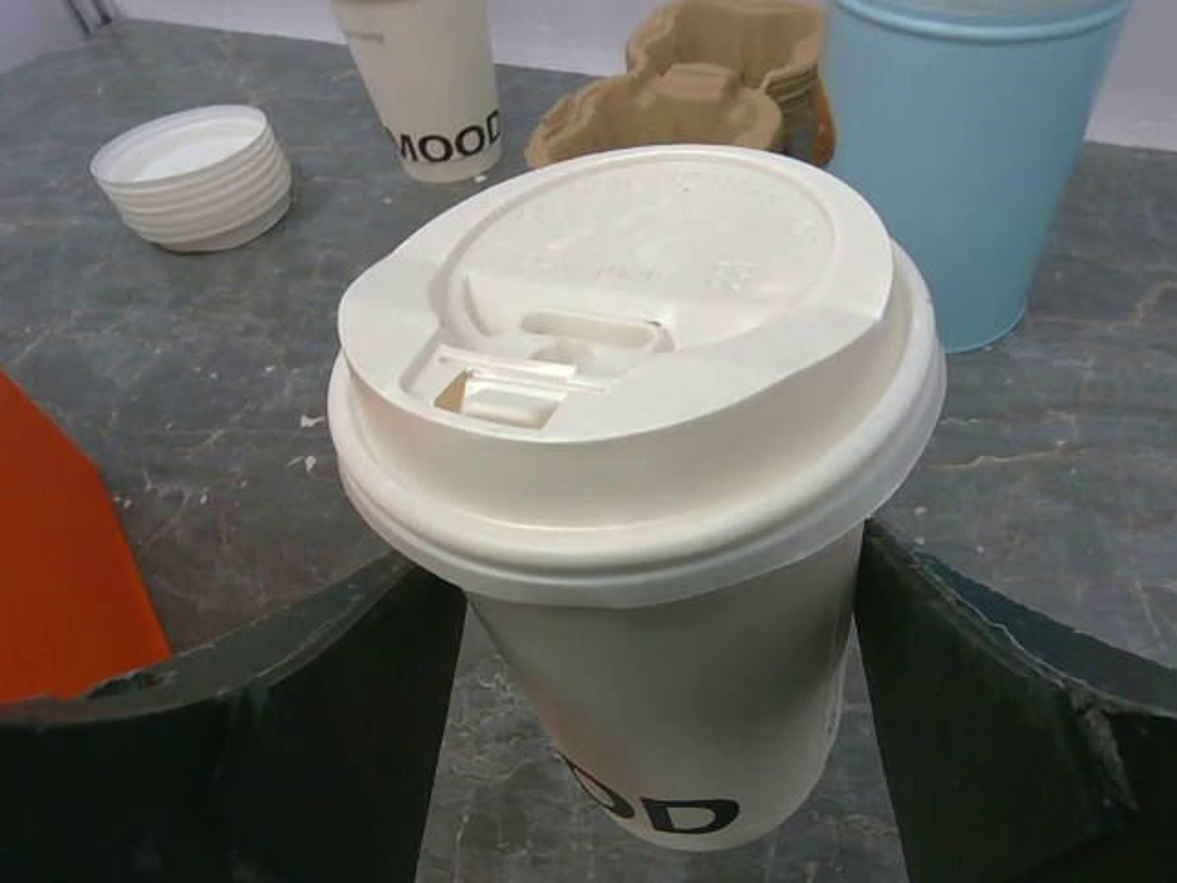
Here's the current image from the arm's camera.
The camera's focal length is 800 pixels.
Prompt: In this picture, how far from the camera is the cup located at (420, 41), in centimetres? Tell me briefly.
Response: Looks like 40.5 cm.

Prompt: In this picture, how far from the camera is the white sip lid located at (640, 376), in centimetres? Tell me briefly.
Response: Looks like 9.3 cm.

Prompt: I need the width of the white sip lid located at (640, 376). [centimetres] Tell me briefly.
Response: 8.1 cm wide.

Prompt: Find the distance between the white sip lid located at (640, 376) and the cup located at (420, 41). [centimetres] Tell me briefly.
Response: Close to 39.0 cm.

